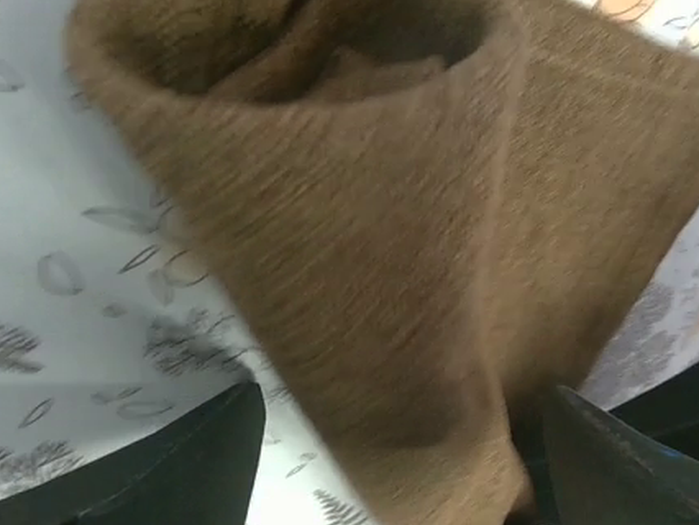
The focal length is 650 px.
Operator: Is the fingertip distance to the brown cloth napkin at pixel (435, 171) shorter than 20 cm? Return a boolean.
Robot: true
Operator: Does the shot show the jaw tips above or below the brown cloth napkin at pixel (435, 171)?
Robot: below
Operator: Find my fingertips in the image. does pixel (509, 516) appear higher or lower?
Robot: lower
